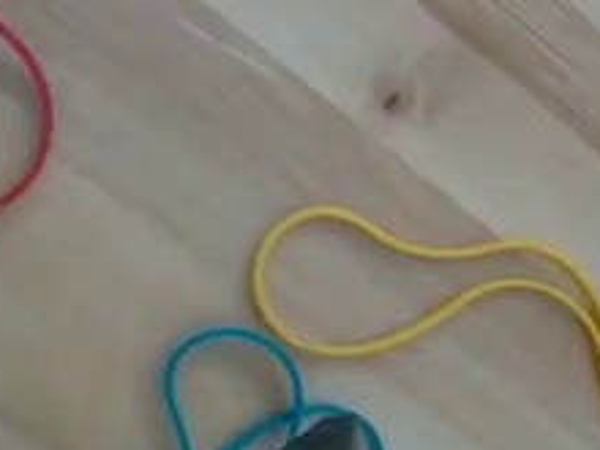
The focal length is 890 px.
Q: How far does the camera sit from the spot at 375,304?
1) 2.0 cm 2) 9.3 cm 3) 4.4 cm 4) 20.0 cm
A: 4
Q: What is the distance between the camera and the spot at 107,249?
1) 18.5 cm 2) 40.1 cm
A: 1
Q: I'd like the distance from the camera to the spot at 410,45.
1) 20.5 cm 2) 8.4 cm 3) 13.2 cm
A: 1
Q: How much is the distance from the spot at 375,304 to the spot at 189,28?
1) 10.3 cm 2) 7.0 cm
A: 2
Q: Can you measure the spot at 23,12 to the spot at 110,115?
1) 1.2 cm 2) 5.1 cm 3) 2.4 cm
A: 3
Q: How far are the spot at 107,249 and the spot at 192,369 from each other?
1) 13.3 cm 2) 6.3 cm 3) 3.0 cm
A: 3
